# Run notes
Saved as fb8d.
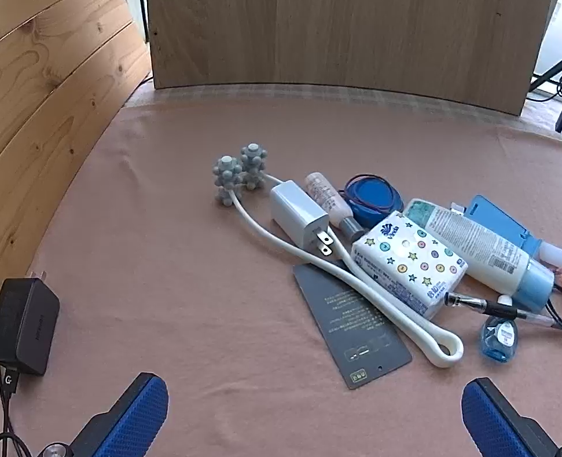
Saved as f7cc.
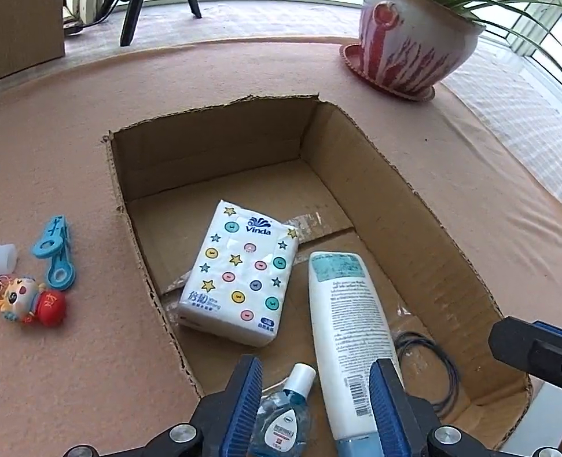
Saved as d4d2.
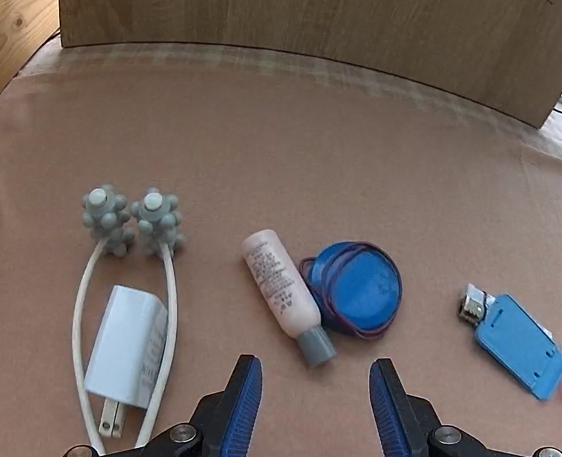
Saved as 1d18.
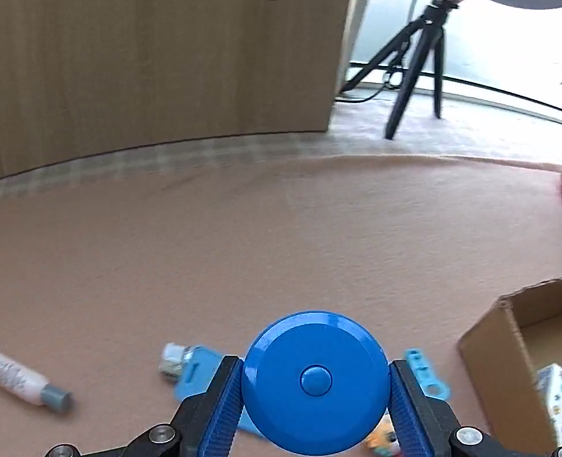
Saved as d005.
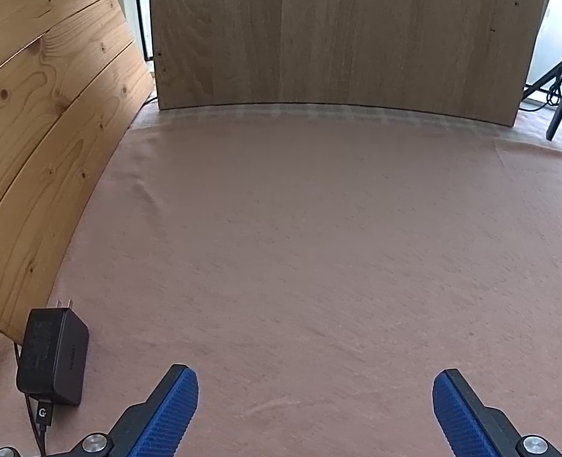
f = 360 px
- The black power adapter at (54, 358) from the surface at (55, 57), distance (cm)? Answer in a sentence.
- The estimated distance from the surface at (55, 57) to the black power adapter at (54, 358) is 32.7 centimeters.
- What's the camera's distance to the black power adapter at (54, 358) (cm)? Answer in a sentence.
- The black power adapter at (54, 358) sits 20.8 centimeters from the camera.
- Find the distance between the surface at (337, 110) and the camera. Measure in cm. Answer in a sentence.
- The surface at (337, 110) is at a depth of 50.1 centimeters.
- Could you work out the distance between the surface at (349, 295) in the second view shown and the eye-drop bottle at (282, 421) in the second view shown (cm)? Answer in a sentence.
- The distance separating the surface at (349, 295) in the second view shown and the eye-drop bottle at (282, 421) in the second view shown is roughly 8.4 centimeters.
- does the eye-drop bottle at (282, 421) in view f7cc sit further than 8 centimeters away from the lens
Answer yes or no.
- Yes
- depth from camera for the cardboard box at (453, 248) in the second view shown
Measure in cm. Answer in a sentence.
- The distance from the camera to the cardboard box at (453, 248) in the second view shown comes out to 21.3 centimeters.
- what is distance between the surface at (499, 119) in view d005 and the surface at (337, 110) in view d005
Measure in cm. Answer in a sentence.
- A straight line from the surface at (499, 119) in view d005 to the surface at (337, 110) in view d005 would be 27.9 centimeters long.
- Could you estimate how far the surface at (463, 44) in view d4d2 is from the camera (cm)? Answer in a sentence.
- Relative to the camera, the surface at (463, 44) in view d4d2 sits at a depth of 29.2 centimeters.
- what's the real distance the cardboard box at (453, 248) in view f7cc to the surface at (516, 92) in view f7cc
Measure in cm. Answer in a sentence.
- Taking depth into account, the cardboard box at (453, 248) in view f7cc and the surface at (516, 92) in view f7cc are 79.8 centimeters apart.
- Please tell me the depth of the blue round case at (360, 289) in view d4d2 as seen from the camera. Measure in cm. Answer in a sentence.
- The blue round case at (360, 289) in view d4d2 sits 17.8 centimeters from the camera.
